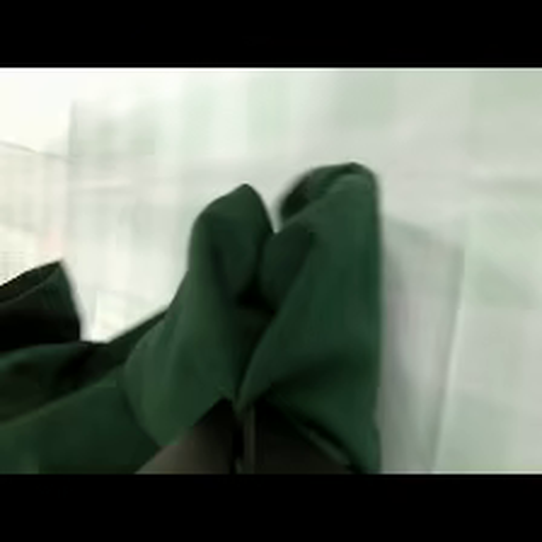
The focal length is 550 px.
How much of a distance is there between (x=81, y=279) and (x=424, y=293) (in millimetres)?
380

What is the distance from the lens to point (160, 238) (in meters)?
0.422

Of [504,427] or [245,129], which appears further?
[245,129]

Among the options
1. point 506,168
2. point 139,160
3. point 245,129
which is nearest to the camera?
point 506,168

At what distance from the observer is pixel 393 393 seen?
263 millimetres

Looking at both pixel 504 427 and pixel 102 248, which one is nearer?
pixel 504 427

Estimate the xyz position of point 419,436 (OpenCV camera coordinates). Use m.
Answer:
(0.084, 0.061, 0.253)

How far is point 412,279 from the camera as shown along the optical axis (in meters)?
0.254

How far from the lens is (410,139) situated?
246 millimetres

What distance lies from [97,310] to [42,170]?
0.745 feet

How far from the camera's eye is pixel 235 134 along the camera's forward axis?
1.130 feet

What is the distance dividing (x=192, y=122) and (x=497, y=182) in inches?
9.23

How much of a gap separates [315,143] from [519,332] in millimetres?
139

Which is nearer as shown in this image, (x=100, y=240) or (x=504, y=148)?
(x=504, y=148)

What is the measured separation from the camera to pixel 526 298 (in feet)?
0.697

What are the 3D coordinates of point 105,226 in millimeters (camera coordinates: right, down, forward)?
(-118, -69, 503)

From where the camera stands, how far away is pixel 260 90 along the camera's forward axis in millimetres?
328

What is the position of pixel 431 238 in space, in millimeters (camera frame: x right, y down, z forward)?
(86, -28, 244)

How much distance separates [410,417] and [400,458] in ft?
0.069

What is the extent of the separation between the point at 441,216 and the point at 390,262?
3.4 cm

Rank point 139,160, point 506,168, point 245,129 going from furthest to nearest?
point 139,160, point 245,129, point 506,168

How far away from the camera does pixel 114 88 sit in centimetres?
49.5

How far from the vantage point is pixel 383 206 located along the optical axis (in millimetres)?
264
